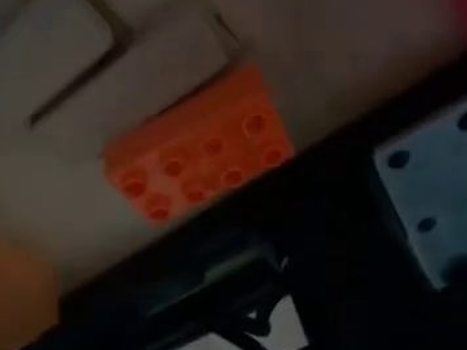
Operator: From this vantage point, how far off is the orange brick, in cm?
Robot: 15.3cm
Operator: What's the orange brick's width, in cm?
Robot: 3.7cm
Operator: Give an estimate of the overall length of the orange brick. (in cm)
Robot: 6.2cm
